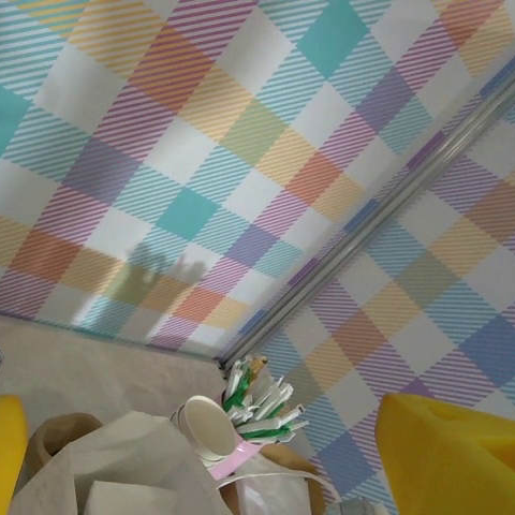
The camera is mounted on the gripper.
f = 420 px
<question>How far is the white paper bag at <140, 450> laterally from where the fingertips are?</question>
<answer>53 millimeters left</answer>
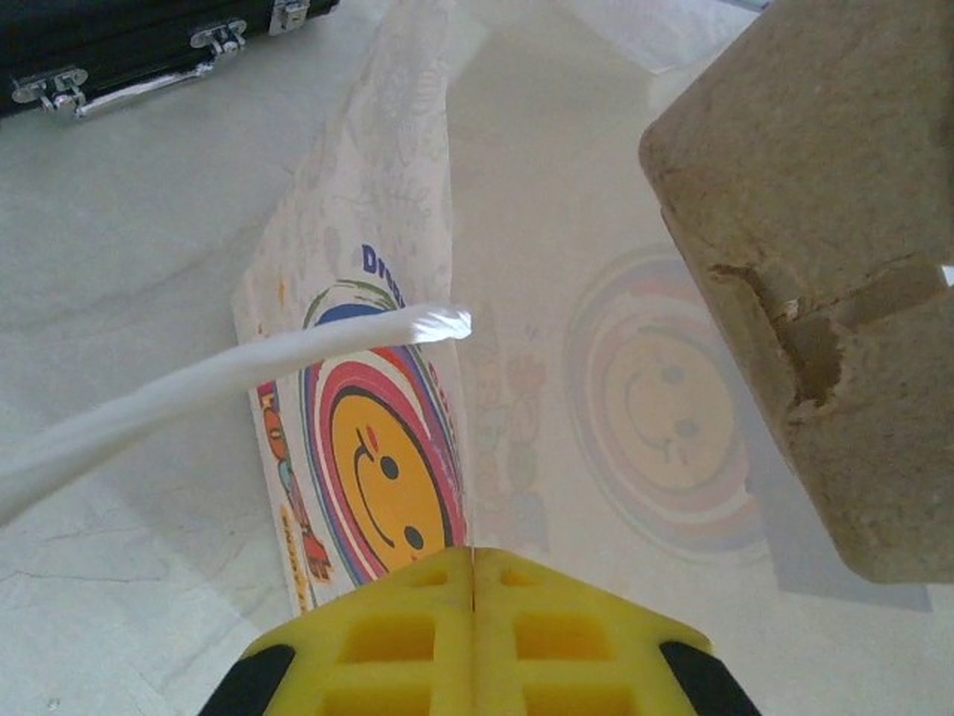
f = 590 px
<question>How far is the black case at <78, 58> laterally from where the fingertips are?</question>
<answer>194 millimeters left</answer>
